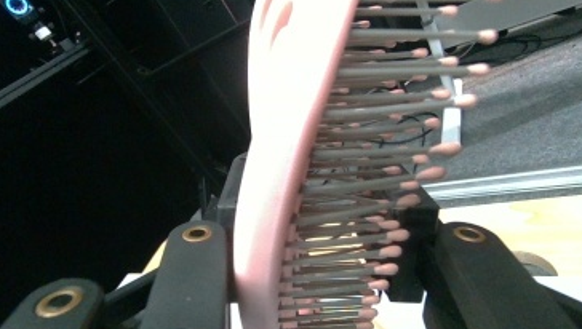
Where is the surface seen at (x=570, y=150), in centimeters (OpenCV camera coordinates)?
(85.6, -4.2, 109.4)

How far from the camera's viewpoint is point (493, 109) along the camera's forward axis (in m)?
1.40

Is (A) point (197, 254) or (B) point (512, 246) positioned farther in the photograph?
(B) point (512, 246)

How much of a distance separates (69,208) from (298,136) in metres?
1.33

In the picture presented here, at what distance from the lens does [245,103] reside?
1.43 meters

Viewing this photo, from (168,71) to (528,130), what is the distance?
52.83 inches

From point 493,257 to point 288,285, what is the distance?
0.04 metres

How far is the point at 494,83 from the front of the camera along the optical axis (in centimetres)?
151.6

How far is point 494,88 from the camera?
149.2 cm

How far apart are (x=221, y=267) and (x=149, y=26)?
1467 mm

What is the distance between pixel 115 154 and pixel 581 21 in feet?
6.67

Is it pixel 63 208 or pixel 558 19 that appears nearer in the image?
pixel 63 208

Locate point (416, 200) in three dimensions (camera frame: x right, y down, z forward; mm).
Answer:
(26, 8, 74)

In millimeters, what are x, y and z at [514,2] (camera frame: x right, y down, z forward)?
(820, -598, 1296)

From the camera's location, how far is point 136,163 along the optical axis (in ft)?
4.56

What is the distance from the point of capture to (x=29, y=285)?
3.330 feet

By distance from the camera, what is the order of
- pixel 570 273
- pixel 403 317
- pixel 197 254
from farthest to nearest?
pixel 570 273
pixel 403 317
pixel 197 254

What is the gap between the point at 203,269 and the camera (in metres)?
0.06

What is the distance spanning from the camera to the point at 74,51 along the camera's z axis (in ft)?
4.03

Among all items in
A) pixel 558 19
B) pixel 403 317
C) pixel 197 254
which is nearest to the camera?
pixel 197 254

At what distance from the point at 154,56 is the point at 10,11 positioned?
469 millimetres

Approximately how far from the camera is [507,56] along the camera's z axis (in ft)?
5.31

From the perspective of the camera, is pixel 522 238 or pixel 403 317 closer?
pixel 403 317
